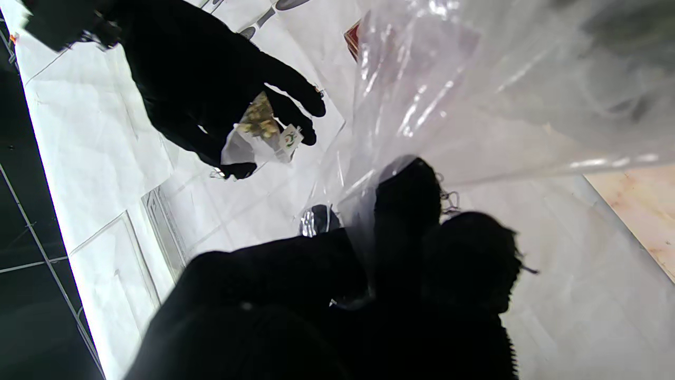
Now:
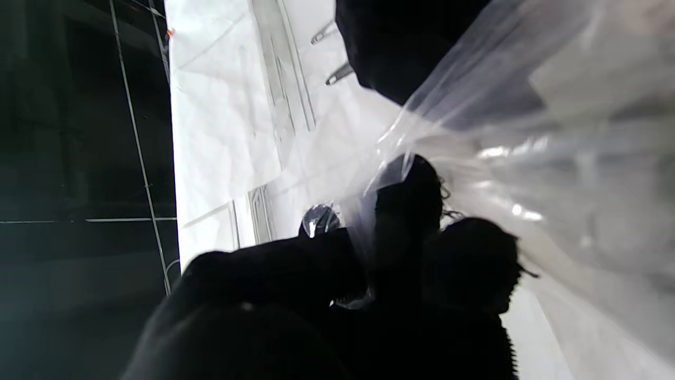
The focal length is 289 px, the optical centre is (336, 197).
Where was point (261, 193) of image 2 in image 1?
[156, 196]
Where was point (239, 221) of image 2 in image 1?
[138, 231]
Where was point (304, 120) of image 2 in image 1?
hidden
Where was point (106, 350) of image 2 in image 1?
out of view
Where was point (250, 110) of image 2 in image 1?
[126, 111]
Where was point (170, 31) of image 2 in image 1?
[13, 37]
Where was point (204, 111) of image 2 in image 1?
[73, 120]
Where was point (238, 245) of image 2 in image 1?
[142, 258]
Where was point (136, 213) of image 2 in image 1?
[25, 259]
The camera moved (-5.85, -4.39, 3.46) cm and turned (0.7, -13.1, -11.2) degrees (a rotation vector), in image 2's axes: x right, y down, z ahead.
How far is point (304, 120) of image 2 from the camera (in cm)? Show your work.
In image 1: hidden, so can't triangulate
Depth ≈ 59.1 cm
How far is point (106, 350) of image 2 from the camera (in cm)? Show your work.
In image 1: out of view, so can't triangulate
Depth ≈ 152.6 cm
